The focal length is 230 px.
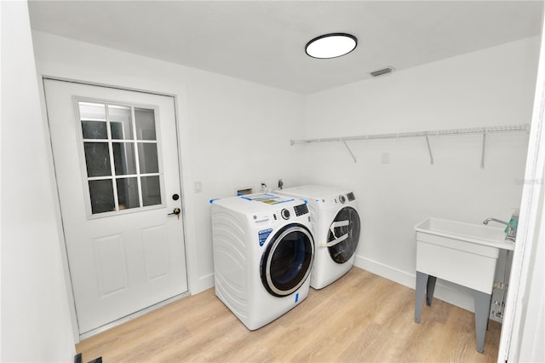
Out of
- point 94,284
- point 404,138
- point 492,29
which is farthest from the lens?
point 404,138

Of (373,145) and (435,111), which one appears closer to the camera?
(435,111)

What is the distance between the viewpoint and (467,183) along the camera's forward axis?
2.04 m

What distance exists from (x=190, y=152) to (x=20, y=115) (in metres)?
1.84

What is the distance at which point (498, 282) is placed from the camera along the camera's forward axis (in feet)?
5.83

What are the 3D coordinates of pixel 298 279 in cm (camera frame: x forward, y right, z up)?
(208, 23, -88)

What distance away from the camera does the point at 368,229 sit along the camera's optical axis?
9.07ft

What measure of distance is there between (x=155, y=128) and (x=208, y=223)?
1.06m

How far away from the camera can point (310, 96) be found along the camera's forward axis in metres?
3.24

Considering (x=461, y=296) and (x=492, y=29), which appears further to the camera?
(x=461, y=296)

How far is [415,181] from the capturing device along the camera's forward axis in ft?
7.67

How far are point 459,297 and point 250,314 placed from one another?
1922 mm

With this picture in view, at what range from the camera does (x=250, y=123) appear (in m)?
2.74

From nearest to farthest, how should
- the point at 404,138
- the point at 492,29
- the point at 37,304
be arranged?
the point at 37,304, the point at 492,29, the point at 404,138

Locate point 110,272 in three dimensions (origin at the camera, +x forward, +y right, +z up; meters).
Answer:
(1.96, -1.37, -0.77)

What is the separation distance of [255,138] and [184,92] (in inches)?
37.1

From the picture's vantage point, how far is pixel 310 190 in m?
2.70

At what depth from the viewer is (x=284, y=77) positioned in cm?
254

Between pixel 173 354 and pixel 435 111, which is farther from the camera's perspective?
pixel 435 111

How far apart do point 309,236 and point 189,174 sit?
1293 mm

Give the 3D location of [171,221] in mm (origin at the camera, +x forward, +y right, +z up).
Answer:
(2258, -983, -394)

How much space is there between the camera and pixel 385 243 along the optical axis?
8.61 feet

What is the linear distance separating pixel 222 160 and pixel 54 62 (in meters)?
1.46
